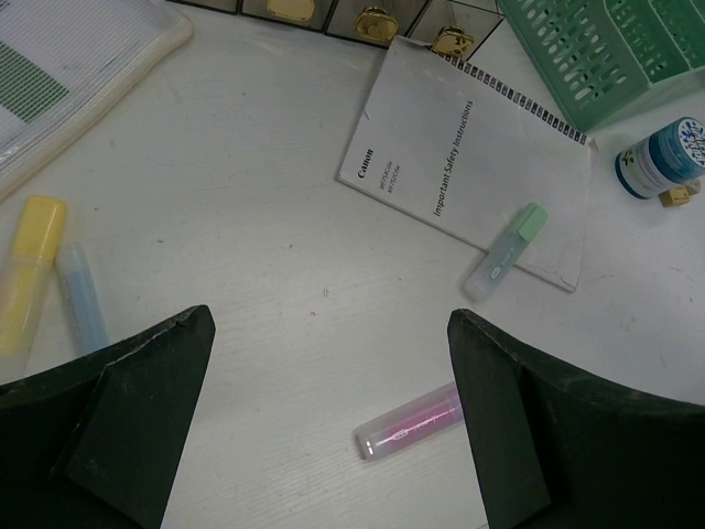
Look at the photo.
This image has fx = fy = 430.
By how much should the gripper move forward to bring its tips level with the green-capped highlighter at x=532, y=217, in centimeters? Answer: 21.0 centimeters.
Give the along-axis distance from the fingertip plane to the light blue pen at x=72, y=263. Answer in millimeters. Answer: 95 millimeters.
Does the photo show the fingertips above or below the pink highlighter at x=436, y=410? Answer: Above.
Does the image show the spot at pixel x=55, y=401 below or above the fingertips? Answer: Below.
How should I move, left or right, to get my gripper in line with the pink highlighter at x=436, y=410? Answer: Right.
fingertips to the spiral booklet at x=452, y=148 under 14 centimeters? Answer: Nope.
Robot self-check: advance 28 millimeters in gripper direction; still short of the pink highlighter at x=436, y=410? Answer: Yep.
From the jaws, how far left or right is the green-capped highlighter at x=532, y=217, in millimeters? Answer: Right: 179 millimeters.
